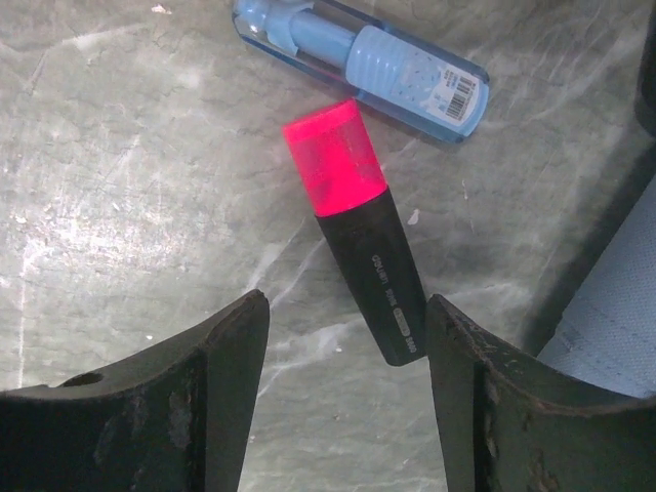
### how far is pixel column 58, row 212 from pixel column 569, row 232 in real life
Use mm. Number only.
195

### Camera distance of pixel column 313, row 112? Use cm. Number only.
15.3

